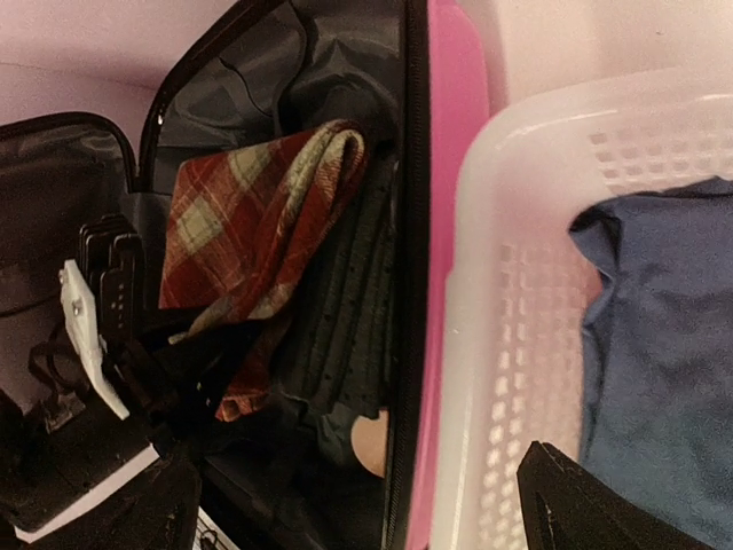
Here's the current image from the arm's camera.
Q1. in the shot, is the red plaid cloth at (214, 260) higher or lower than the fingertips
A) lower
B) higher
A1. B

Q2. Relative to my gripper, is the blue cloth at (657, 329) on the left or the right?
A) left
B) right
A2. B

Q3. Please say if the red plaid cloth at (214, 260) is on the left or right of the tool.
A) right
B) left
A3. B

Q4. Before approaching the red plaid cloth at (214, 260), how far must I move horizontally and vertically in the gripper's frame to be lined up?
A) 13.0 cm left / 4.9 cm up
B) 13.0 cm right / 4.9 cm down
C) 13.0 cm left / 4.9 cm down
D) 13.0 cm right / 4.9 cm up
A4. C

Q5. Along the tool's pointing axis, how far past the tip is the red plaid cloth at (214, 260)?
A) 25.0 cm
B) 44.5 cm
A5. A

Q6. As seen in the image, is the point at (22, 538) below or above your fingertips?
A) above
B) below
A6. B

